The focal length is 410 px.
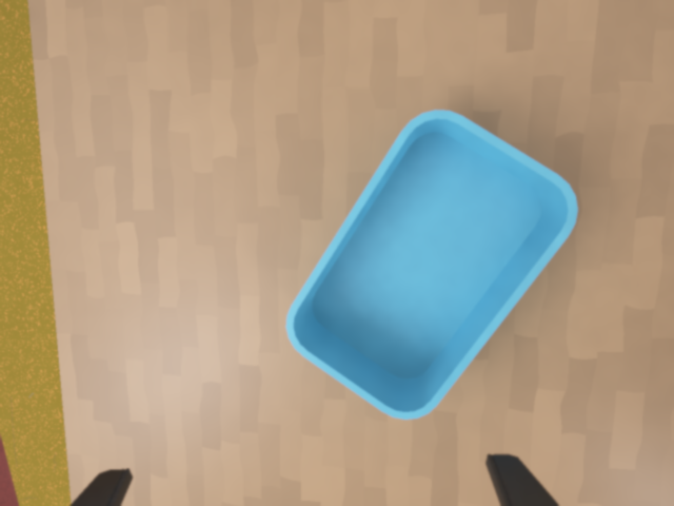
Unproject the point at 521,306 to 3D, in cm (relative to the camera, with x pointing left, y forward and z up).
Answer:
(-7.9, 17.6, -2.3)

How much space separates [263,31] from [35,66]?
0.120 m

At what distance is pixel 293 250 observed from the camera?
0.631 feet

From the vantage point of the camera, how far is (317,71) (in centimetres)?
18.0

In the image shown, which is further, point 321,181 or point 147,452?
point 147,452

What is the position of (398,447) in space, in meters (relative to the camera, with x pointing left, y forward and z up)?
(-0.029, 0.195, -0.092)

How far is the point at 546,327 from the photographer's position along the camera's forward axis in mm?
176

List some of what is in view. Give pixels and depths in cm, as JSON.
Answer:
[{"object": "tray", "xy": [429, 263], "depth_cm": 17.8}]

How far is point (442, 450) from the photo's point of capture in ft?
0.628

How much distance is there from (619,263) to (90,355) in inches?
10.19

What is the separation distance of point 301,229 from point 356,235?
0.086ft

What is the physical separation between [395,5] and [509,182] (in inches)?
3.42

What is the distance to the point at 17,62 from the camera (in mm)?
207

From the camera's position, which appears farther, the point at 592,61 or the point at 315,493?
the point at 315,493

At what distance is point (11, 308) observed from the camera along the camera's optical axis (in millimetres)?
228

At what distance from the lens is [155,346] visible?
0.213 meters

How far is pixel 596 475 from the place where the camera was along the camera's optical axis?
7.08 inches

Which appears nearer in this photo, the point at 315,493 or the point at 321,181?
the point at 321,181
